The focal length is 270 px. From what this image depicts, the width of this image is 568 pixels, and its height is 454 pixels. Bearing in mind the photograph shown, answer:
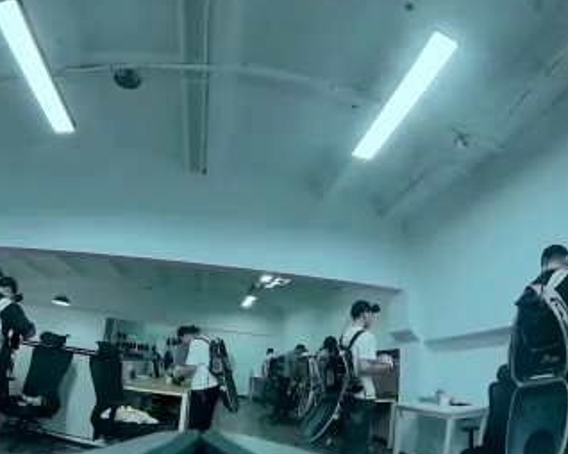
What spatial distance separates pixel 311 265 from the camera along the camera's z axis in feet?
10.558

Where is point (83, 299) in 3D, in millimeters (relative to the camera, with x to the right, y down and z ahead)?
(-3954, 1281, 4244)

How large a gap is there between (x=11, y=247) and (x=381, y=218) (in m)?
4.837

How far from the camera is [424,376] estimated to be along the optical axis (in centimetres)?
298.3

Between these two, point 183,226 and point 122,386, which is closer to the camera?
point 122,386

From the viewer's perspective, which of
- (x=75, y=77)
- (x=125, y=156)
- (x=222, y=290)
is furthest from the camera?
(x=222, y=290)

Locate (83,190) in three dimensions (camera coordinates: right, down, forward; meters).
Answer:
(-2.420, -0.594, 2.822)

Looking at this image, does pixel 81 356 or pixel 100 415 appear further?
pixel 81 356

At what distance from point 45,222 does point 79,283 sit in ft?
8.203

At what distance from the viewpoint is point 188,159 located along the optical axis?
3.147 meters

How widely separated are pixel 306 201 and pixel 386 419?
3338 mm

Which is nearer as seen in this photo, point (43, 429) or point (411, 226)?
point (43, 429)

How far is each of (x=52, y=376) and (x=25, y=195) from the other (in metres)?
2.451

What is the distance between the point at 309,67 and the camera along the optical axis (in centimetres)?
238.0

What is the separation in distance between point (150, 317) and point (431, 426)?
4.799 meters

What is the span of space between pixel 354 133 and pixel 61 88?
306.8cm

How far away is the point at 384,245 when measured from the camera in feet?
12.011

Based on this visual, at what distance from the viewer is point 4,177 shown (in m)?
2.572

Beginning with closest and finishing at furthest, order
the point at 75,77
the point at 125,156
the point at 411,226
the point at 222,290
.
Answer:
the point at 75,77 → the point at 125,156 → the point at 411,226 → the point at 222,290

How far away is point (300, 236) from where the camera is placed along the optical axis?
10.983 feet

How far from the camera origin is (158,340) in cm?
442.4

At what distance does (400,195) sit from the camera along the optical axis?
351.0cm

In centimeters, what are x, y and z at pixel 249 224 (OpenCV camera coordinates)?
(-40.3, -3.8, 322.5)
